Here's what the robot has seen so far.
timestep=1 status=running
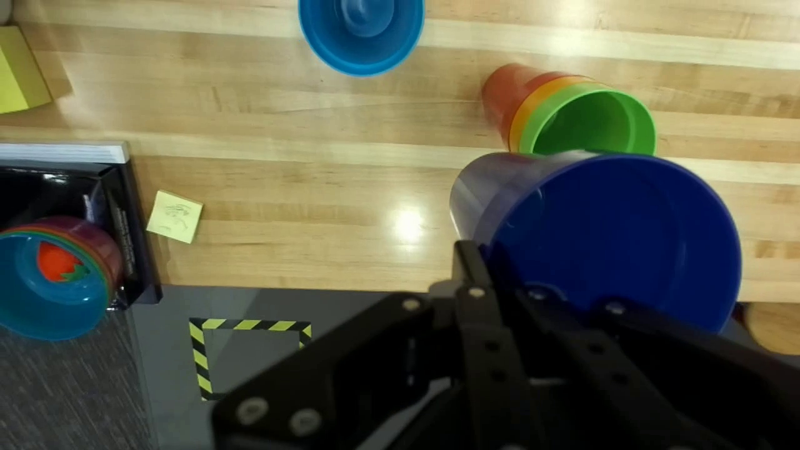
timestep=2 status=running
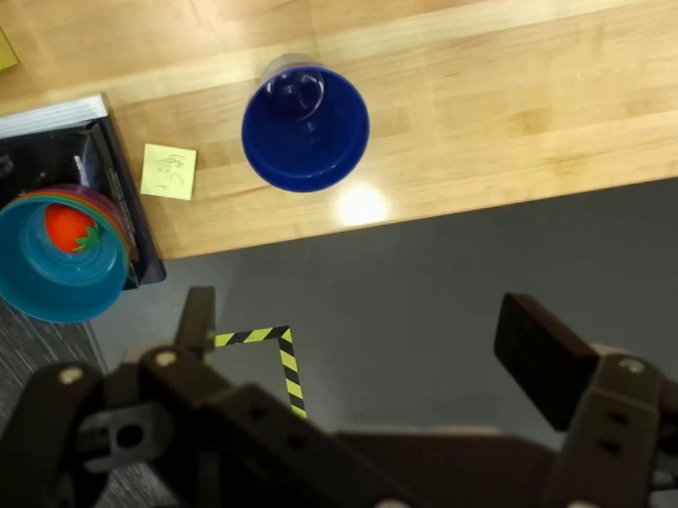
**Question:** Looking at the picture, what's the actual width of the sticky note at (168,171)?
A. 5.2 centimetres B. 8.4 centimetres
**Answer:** A

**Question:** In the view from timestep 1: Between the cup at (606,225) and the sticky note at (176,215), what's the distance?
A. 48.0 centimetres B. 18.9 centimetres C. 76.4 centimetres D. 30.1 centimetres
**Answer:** A

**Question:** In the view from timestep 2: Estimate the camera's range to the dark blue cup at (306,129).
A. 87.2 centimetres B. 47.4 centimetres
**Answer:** B

